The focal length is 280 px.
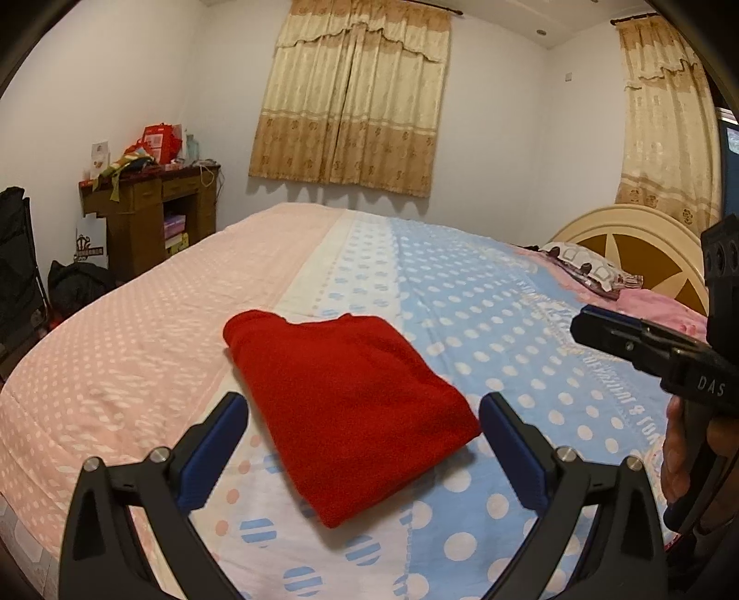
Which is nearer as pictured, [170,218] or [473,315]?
[473,315]

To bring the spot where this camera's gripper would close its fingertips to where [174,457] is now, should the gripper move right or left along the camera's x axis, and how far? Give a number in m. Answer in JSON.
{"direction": "left", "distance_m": 0.053}

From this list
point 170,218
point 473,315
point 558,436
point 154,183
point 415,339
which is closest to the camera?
point 558,436

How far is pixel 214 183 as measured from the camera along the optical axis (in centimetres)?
191.8

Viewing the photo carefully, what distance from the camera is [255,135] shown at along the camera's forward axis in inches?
72.72

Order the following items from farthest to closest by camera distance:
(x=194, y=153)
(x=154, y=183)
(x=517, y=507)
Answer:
(x=194, y=153) → (x=154, y=183) → (x=517, y=507)

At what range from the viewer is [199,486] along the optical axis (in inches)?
2.41

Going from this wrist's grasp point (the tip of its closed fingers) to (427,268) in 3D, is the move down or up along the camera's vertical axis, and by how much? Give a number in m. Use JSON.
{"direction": "up", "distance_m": 0.153}

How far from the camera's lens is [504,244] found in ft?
4.618

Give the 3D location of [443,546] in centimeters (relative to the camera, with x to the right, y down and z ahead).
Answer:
(6.5, 18.7, 16.1)

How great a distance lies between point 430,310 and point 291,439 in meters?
0.389

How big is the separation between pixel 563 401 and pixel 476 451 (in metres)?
0.191

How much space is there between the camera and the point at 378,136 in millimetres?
1830

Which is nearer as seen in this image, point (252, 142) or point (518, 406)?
point (518, 406)

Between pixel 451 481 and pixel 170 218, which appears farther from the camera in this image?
pixel 170 218

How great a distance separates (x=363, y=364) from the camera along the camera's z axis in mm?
272

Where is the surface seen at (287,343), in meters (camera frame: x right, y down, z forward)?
(-0.076, 0.031, 0.282)

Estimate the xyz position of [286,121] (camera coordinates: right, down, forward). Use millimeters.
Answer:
(-581, -1486, 1766)

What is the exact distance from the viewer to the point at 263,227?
2.841 feet

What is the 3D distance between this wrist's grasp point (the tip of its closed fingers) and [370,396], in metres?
0.113

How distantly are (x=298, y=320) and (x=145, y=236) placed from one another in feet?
5.006

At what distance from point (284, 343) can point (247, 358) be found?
0.041m

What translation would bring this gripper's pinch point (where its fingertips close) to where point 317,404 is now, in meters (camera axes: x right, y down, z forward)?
(-0.036, 0.041, 0.093)

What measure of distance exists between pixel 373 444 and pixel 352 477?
0.032 meters

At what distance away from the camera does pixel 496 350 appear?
0.429 meters

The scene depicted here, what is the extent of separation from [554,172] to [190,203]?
9.159 ft

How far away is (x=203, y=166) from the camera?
1.690 m
